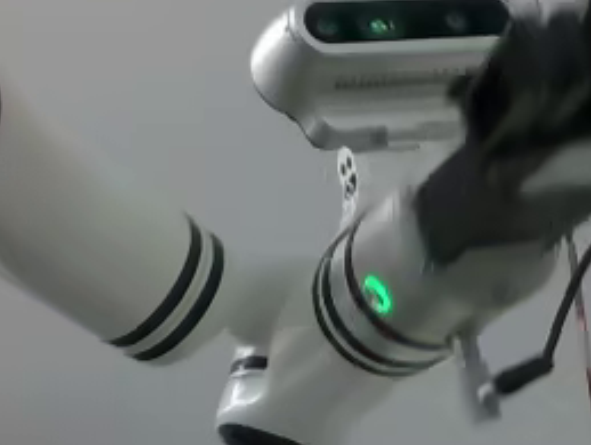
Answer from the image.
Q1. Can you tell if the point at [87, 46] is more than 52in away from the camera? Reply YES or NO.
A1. NO.

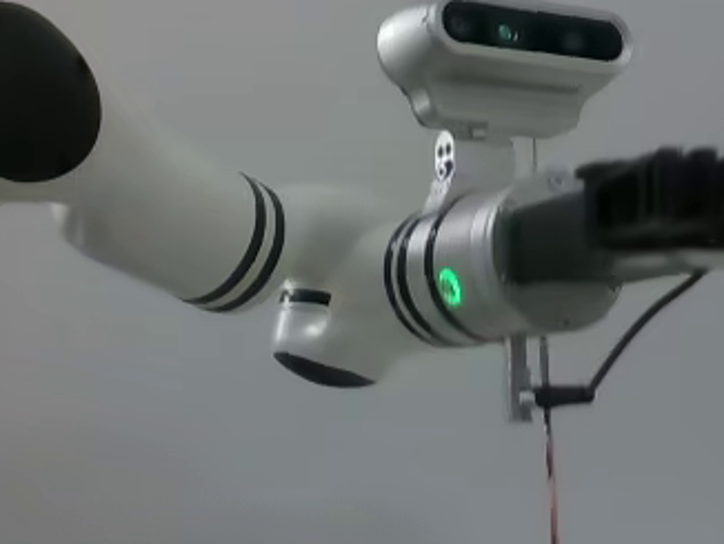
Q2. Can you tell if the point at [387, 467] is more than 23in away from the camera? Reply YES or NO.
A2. YES.

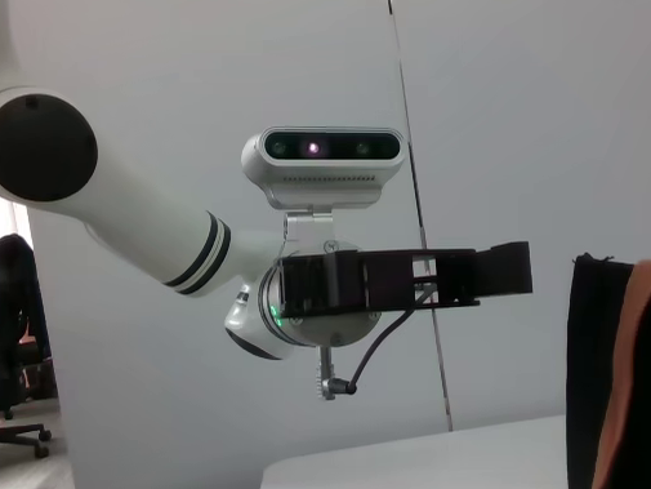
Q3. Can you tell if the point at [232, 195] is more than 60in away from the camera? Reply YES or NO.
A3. NO.

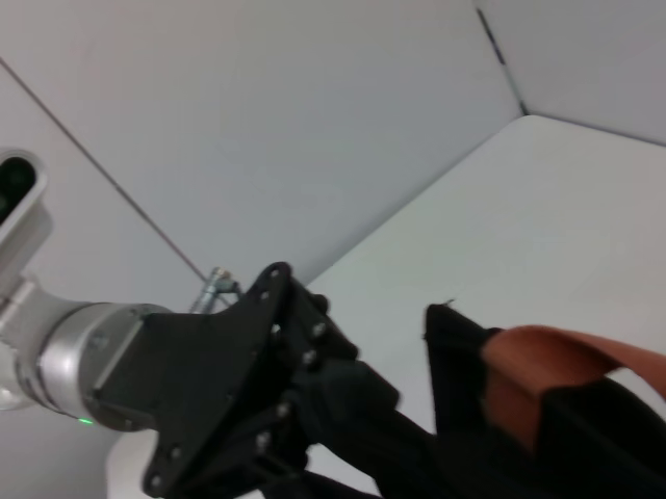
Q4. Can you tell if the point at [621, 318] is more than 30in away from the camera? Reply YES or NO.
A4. NO.

